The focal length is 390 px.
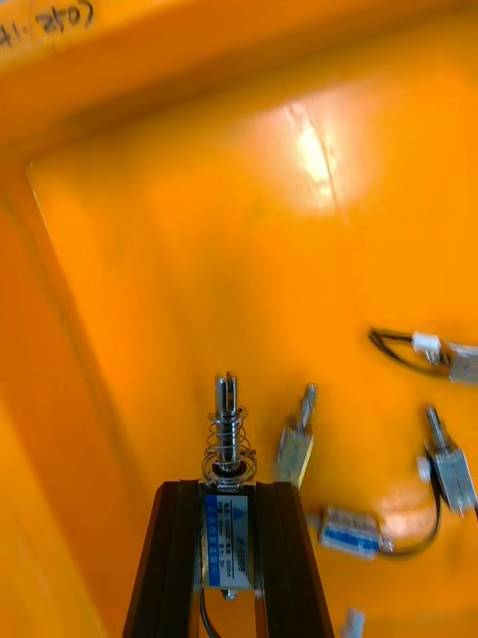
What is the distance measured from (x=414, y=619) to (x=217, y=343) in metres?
0.201

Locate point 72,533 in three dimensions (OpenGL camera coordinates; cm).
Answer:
(-6.4, -9.1, -15.8)

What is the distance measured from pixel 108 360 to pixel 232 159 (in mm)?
116

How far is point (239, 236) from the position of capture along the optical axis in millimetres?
181

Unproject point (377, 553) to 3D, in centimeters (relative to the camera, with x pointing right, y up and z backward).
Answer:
(8.2, -13.6, -21.5)

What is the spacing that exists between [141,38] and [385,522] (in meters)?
0.245

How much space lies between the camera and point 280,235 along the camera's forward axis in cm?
18.0

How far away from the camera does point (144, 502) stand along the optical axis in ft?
0.710

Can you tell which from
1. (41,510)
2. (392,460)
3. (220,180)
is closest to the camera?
(41,510)

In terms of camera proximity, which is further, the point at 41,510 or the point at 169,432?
the point at 169,432

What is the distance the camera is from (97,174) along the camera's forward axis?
180mm

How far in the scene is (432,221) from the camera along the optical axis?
173 millimetres

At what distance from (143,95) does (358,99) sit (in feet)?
0.291

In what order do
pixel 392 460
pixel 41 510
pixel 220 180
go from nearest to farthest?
pixel 41 510 < pixel 220 180 < pixel 392 460

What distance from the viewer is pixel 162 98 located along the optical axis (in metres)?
0.160

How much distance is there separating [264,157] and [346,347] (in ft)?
0.316

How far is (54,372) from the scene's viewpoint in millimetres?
173

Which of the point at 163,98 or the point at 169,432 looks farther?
the point at 169,432

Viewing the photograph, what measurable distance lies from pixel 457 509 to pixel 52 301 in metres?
0.218

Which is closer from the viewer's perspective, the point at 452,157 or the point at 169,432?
the point at 452,157

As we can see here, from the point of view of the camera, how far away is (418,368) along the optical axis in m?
0.188

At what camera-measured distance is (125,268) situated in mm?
189

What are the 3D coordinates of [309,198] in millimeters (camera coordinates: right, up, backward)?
(36, 49, -175)
